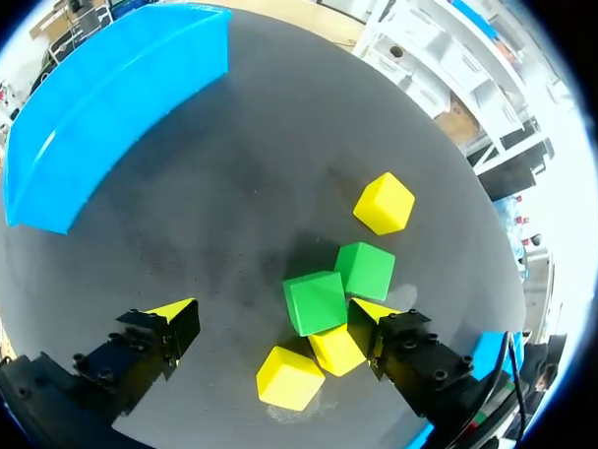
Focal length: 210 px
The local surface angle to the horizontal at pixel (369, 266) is 1 degree.
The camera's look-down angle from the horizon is 73 degrees.
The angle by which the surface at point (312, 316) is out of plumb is 89 degrees.
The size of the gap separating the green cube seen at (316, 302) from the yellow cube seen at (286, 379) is 17 mm.
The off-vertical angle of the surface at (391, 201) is 85 degrees.
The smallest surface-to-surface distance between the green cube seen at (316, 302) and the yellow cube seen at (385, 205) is 48 mm.
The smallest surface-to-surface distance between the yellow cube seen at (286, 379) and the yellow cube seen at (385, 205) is 97 mm.
